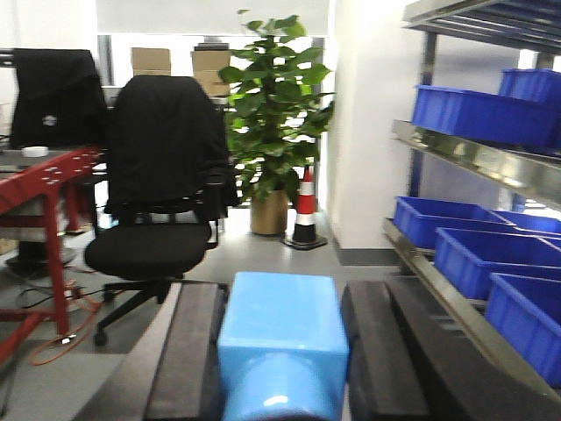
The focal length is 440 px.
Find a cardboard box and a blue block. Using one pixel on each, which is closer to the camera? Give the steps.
Cardboard box: at (149, 60), depth ≈ 271.8 cm
Blue block: at (283, 346), depth ≈ 8.9 cm
Compare the depths: 8.9 < 271.8
Closer: blue block
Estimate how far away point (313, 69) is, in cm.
287.1
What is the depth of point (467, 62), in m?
2.28
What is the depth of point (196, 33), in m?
3.14
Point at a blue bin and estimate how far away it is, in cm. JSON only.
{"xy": [522, 310], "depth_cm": 127.4}
